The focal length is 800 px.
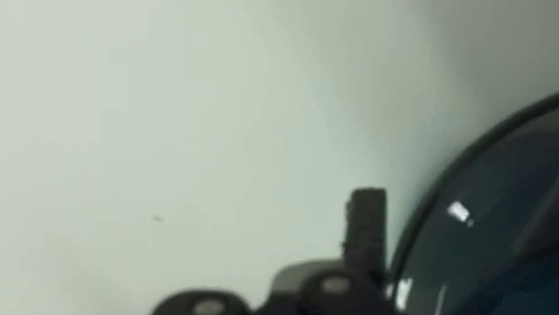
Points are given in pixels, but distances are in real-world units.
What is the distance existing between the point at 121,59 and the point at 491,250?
0.405 ft

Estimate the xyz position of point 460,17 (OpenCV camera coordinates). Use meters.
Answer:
(0.050, -0.039, 0.216)

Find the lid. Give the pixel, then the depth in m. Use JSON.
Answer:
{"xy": [554, 171], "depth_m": 0.165}

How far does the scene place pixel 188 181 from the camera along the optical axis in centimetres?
25.0

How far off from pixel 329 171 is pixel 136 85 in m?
0.062

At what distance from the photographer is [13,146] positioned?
25.3cm

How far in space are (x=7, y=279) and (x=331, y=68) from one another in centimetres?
12.9

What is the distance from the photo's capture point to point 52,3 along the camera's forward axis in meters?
0.233

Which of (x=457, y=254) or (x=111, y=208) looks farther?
(x=111, y=208)

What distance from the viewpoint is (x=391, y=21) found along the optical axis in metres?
0.220

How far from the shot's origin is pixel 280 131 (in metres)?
0.239

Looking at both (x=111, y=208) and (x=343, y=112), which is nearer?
(x=343, y=112)

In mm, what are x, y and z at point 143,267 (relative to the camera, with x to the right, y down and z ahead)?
(-42, 35, 265)

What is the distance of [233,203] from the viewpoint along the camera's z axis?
0.251m

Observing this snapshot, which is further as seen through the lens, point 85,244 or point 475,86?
point 85,244

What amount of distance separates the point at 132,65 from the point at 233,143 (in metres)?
0.037

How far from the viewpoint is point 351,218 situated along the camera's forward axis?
0.145m

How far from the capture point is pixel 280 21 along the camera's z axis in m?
0.225
